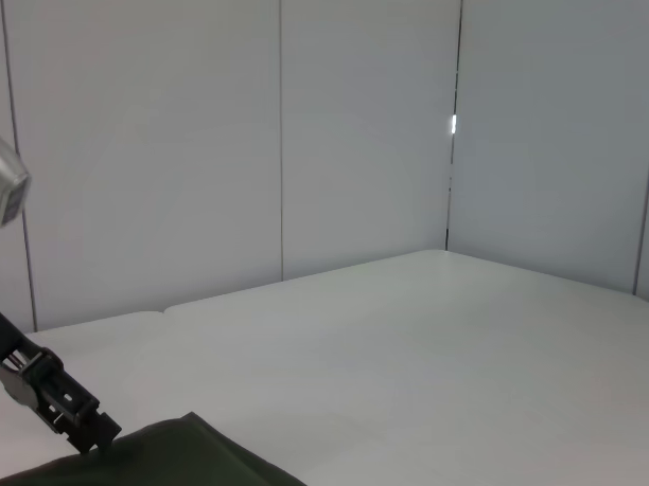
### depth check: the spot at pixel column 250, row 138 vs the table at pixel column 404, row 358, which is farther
the spot at pixel column 250, row 138

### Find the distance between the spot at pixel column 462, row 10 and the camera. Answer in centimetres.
about 113.7 centimetres

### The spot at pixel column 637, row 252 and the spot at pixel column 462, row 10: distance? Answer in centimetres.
about 51.1 centimetres

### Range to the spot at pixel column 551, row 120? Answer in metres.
about 1.029 metres

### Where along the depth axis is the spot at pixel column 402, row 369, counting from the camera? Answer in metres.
about 0.700 metres

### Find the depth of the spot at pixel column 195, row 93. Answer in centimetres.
about 88.5 centimetres

